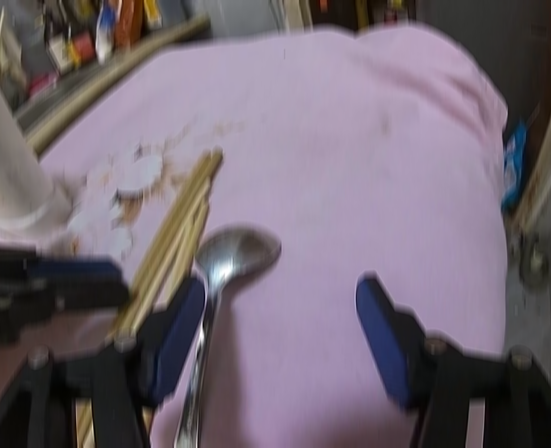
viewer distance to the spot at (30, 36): 62 cm
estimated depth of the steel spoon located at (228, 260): 15 cm
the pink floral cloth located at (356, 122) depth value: 21 cm
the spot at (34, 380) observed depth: 5 cm
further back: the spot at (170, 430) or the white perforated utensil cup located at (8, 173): The white perforated utensil cup located at (8, 173)
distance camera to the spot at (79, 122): 37 cm
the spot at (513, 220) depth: 86 cm
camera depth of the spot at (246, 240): 16 cm
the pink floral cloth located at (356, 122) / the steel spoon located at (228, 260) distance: 13 cm
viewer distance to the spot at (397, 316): 9 cm
